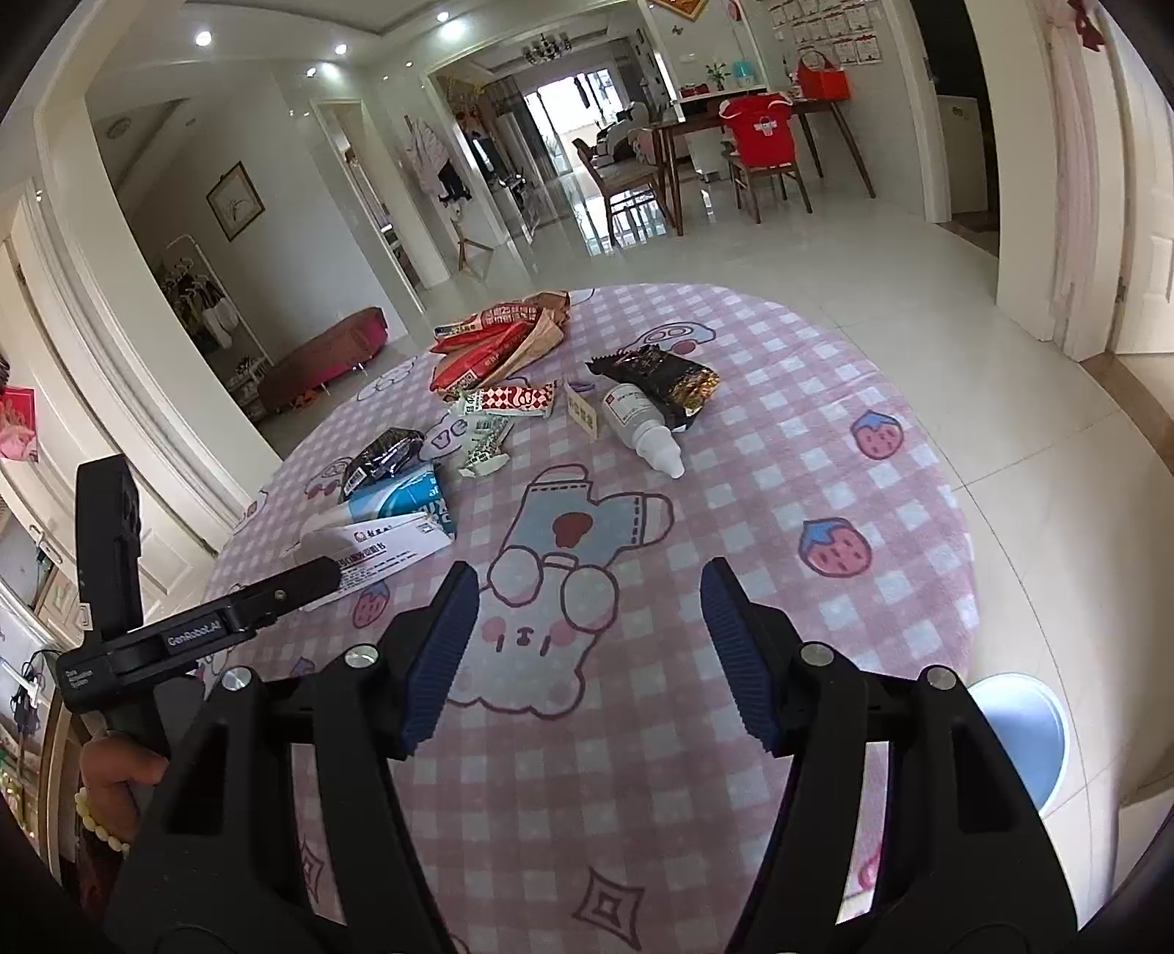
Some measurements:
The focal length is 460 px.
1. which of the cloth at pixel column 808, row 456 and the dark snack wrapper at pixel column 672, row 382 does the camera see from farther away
dark snack wrapper
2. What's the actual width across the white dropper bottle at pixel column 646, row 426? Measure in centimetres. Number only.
2.2
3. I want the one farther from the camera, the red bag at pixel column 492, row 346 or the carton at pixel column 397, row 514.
red bag
